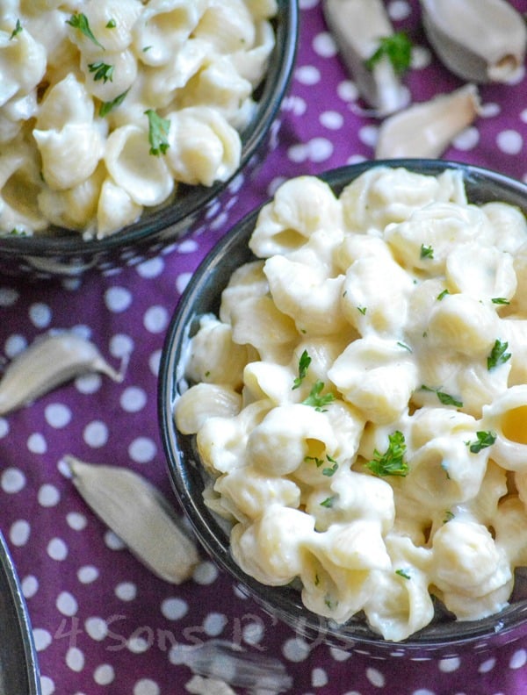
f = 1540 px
dist the spot at (x=104, y=12) to the peeled garlic clove near (x=136, y=518), in cm?
Best guess: 10.0 centimeters.

Any idea how far the spot at (x=117, y=194) is from the spot at (x=163, y=90), in cm?
2.1 centimeters

Estimate the camera's range to the peeled garlic clove near (x=136, y=518). (Unit: cm)
Maybe 30.9 centimeters.

What depth would a depth sensor at the camera report for the spot at (x=116, y=311), in cm?
The depth is 31.9 centimeters.

Determine whether the spot at (x=163, y=90) is located at a distance greater than 50 centimeters from the camera. (yes/no)
no

I want to know how far the spot at (x=117, y=194) is from the camera. (Unit: cm)
Somewhere near 28.5 centimeters.

Find the distance between the spot at (x=104, y=12) and the camera. (Unit: cm)
Around 27.8 centimeters.

